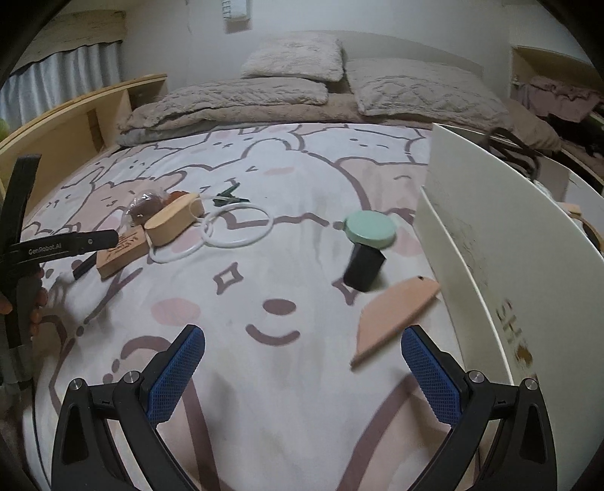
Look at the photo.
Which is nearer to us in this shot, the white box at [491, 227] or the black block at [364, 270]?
the white box
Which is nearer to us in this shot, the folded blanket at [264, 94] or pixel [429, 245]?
pixel [429, 245]
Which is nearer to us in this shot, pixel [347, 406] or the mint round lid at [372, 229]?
pixel [347, 406]
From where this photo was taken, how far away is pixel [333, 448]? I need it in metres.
0.093 metres
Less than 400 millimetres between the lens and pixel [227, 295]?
yes
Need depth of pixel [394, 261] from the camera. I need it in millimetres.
194 millimetres
